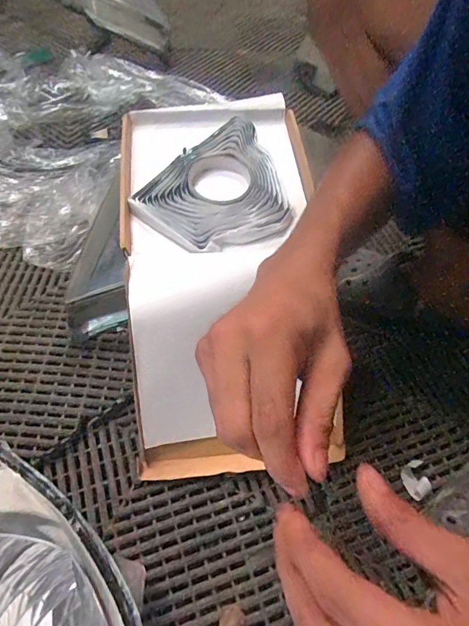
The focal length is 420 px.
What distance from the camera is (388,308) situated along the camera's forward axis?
1.877 ft

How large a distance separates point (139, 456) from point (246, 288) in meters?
0.219

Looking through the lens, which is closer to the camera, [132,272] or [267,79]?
[132,272]

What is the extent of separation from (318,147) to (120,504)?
0.723 m

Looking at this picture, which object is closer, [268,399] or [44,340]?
[268,399]

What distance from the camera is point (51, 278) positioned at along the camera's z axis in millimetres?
591

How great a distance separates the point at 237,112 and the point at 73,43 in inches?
22.45

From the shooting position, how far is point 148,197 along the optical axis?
0.508m

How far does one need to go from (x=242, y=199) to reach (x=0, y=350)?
359mm

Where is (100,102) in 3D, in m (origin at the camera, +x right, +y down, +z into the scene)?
(-0.268, -0.421, 0.822)

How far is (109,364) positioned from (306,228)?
320 mm

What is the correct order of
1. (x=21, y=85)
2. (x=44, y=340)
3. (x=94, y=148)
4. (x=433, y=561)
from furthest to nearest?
(x=21, y=85) → (x=94, y=148) → (x=44, y=340) → (x=433, y=561)

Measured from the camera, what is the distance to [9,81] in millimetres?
843

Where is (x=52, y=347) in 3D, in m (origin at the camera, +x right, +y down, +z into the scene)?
(-0.234, 0.044, 0.537)

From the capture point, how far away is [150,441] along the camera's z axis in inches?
18.18

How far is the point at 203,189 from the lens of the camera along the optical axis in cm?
54.7

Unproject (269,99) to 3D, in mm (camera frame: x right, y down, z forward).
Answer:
(49, -302, 590)

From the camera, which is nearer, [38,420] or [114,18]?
[38,420]

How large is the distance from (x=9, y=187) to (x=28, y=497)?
534 millimetres

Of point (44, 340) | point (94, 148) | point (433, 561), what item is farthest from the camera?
point (94, 148)

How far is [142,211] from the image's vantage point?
50.3 centimetres

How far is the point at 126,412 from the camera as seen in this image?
0.507m

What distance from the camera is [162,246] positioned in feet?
1.568
